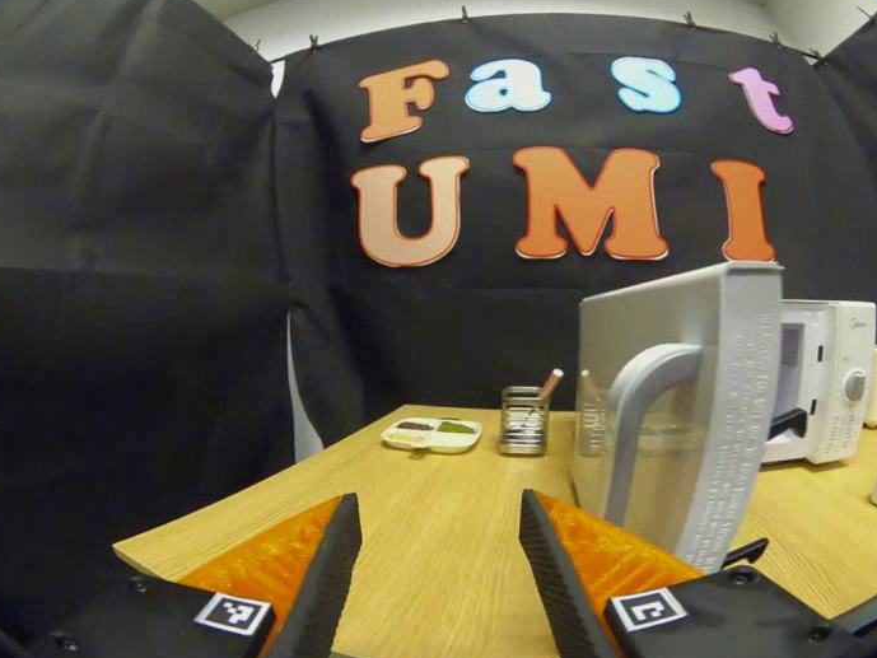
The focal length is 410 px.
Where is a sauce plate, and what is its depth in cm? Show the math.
Location: (432, 434)
Opposite edges: (381, 435), (481, 435)
Span in the image = 481 − 381 = 100 px
Physical span ≈ 17.0 cm
Depth = focal length × physical span / span in the image = 410 × 17.0 / 100 = 69.7 cm
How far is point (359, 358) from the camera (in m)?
1.120
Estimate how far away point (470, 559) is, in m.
0.294
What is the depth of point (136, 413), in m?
0.603
